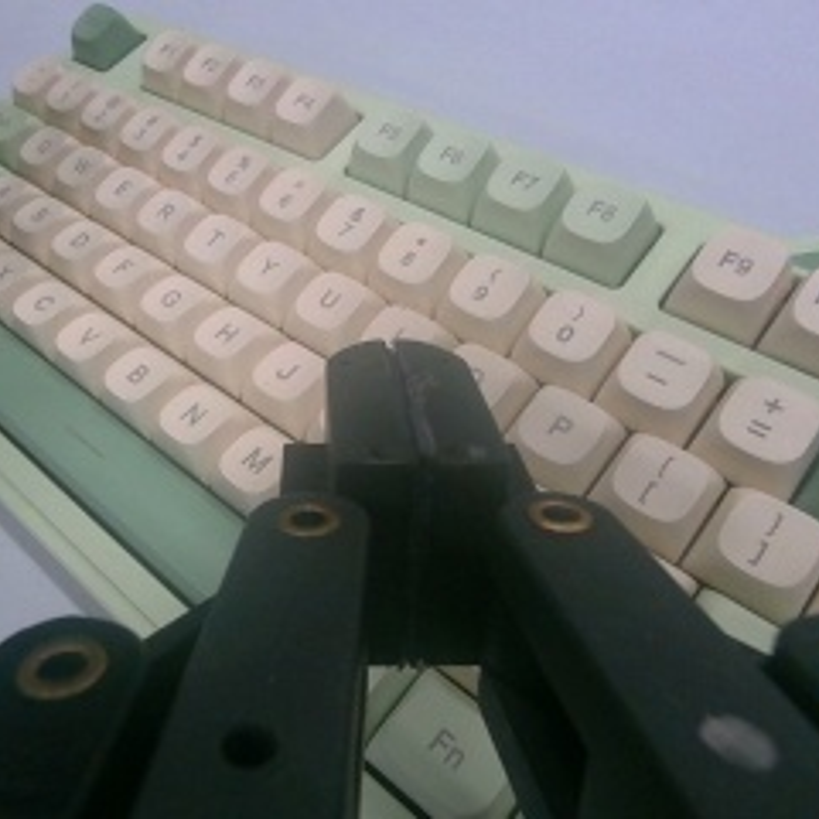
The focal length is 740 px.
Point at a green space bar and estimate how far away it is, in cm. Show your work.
Position in the image: (155, 506)
Edges: (57, 482), (113, 418)
Size in the image = sqrt((113 - 57)**2 + (482 - 418)**2) = 85 px
Real size ~ 1.8 cm
Depth = focal length * real size / size in the image = 740 * 1.8 / 85 = 15.7 cm
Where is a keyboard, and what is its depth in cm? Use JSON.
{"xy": [196, 216], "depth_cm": 18.6}
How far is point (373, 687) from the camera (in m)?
0.12
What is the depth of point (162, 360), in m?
0.16
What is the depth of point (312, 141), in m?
0.19
